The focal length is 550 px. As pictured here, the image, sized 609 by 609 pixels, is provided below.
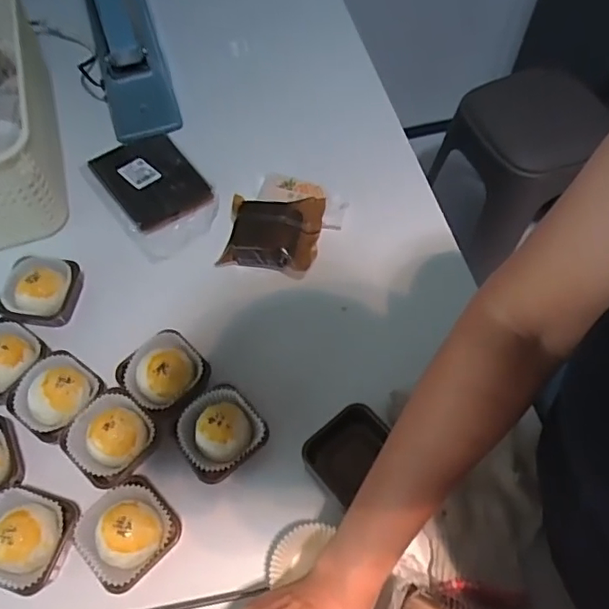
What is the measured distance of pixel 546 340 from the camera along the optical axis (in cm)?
34.5

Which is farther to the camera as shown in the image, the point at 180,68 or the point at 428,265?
the point at 180,68

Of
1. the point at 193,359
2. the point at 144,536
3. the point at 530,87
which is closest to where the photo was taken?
the point at 144,536

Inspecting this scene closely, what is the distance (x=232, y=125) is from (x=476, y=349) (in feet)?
4.034

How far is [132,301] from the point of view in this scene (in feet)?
1.970

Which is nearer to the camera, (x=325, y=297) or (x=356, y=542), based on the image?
(x=356, y=542)

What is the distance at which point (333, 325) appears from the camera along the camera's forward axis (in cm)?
59.5

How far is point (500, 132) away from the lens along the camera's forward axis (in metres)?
1.082

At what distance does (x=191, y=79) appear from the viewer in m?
1.295

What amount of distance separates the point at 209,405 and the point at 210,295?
0.463 ft

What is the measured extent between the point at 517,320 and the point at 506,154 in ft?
2.797

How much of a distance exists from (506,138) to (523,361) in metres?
0.853

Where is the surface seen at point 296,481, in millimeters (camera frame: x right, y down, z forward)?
(-7, 166, 517)

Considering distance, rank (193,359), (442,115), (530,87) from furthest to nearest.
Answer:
(442,115)
(530,87)
(193,359)

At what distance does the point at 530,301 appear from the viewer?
1.049 feet

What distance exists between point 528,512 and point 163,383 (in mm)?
344

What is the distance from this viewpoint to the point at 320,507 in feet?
1.644

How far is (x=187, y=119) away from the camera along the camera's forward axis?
140.1 centimetres

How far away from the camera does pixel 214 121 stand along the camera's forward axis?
4.669 ft

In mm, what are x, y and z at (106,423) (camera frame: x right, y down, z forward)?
(-176, 106, 489)

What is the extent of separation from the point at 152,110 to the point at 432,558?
582 millimetres

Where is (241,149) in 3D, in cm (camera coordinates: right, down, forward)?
(-17.2, -42.2, 150.0)
